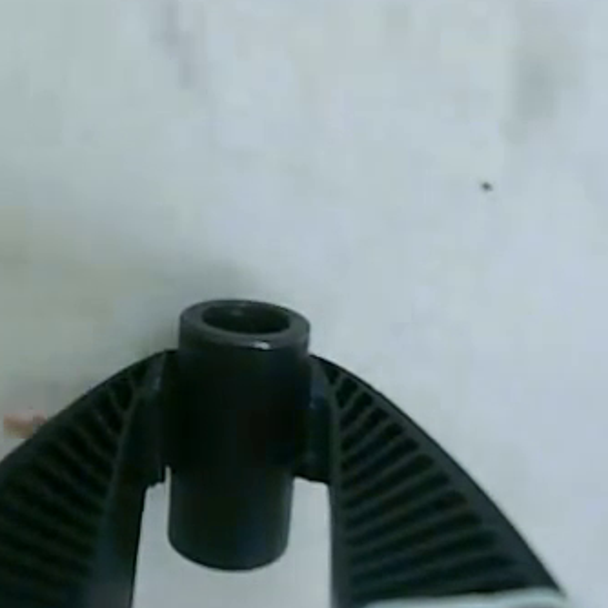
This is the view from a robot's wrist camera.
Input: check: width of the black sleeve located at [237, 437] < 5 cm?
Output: Yes.
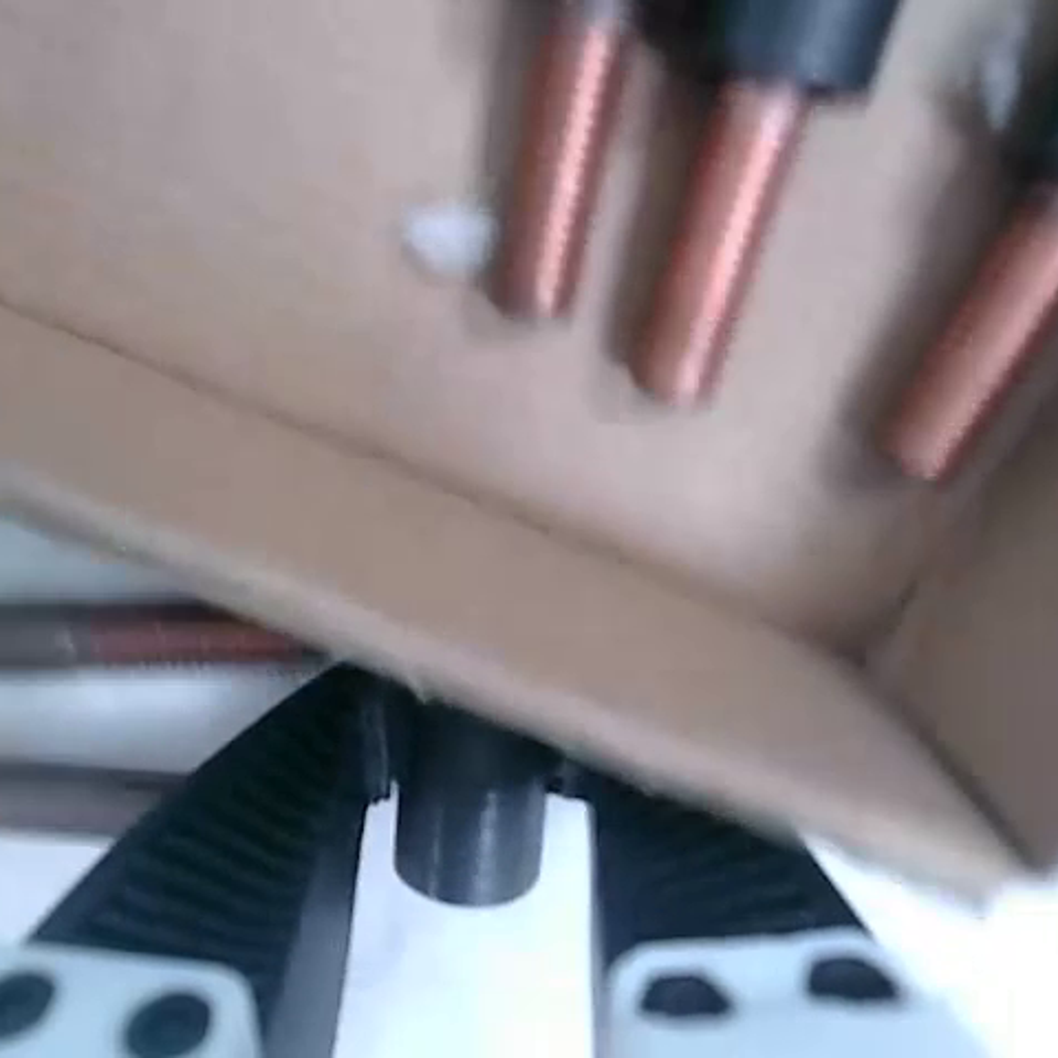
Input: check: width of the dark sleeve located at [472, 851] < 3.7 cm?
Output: Yes.
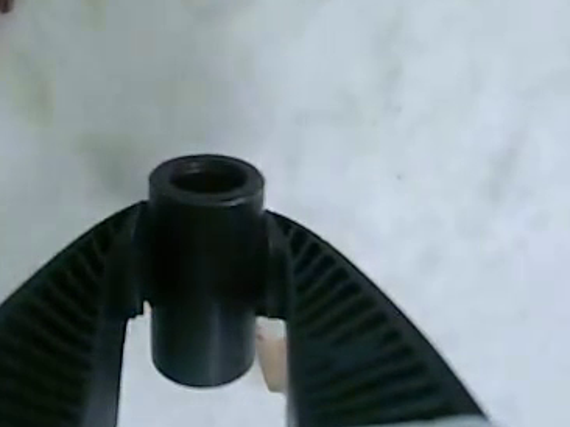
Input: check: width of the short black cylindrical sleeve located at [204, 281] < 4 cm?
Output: Yes.
